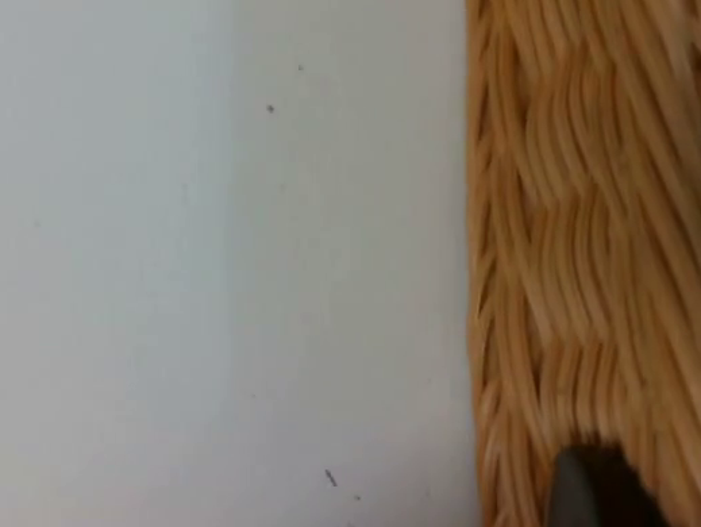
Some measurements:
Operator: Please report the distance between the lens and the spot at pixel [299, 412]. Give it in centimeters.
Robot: around 16.5 centimeters
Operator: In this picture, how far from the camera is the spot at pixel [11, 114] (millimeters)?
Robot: around 145 millimeters
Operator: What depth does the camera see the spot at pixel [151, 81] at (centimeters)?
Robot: around 15.6 centimeters
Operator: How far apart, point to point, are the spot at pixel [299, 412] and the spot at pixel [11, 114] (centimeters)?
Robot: around 7.7 centimeters
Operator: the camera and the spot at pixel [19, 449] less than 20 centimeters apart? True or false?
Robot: true
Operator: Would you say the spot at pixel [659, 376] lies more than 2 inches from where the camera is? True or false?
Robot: true
